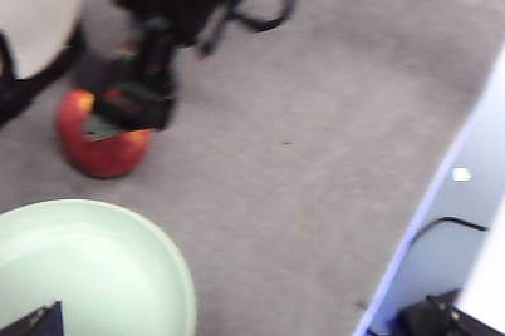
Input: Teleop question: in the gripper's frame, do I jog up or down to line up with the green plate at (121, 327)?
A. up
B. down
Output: B
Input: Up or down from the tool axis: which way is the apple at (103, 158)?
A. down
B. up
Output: A
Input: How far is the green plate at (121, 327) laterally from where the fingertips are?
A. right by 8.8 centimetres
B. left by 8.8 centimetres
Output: B
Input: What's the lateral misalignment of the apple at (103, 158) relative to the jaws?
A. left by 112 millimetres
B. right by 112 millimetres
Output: A
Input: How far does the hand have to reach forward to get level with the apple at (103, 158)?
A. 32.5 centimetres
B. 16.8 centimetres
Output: A
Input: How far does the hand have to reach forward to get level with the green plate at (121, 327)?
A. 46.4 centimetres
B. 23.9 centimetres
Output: B
